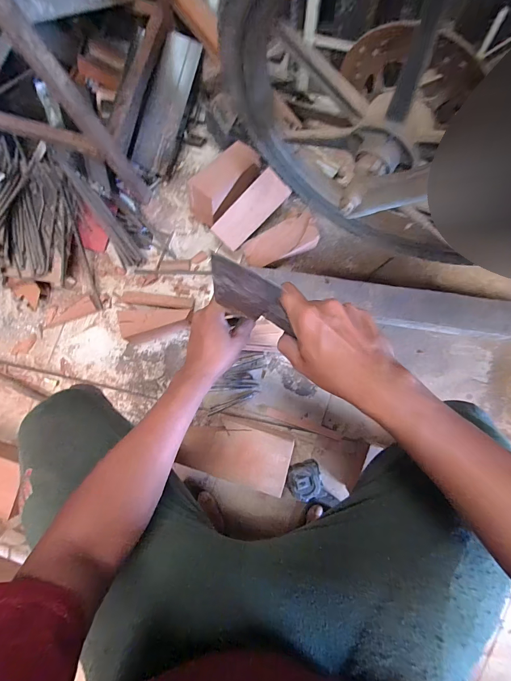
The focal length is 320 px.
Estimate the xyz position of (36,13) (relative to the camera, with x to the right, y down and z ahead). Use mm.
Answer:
(-315, -470, 460)

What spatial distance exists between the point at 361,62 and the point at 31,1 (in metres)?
0.477

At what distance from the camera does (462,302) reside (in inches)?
24.21

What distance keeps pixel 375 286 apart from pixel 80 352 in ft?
2.121

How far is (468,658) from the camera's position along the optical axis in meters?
0.315

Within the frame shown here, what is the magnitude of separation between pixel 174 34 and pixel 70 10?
20.1 centimetres

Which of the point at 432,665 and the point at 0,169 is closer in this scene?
the point at 432,665

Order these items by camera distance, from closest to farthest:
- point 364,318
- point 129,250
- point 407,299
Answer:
point 364,318, point 407,299, point 129,250

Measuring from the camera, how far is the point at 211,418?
0.674 metres

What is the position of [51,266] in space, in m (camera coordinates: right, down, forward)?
(-0.443, -0.161, 0.694)

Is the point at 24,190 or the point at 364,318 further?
the point at 24,190

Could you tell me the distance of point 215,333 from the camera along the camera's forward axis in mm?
407

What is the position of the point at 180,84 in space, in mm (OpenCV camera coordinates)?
(-158, -537, 671)

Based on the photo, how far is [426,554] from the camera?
1.069 ft

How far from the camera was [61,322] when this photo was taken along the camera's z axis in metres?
0.725

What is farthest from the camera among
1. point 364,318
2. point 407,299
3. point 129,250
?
point 129,250

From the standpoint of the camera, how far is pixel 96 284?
73.5 centimetres

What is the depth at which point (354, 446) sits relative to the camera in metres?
0.648

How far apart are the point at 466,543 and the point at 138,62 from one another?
36.47 inches

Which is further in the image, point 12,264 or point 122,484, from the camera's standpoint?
point 12,264

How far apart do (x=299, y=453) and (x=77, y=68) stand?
39.05 inches

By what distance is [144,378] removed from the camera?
0.695m

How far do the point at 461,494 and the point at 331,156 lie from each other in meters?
0.712
